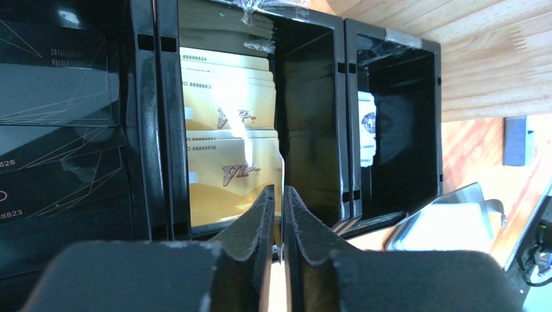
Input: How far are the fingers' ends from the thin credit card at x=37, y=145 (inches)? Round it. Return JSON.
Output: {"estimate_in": 6}
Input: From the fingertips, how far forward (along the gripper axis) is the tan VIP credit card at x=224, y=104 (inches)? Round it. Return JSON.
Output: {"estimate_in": 4}
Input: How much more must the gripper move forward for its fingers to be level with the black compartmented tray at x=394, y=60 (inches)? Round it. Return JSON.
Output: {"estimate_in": 6}
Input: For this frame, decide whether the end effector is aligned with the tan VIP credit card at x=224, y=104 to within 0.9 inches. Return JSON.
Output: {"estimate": false}
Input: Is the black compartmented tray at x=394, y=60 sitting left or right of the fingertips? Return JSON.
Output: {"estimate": "right"}
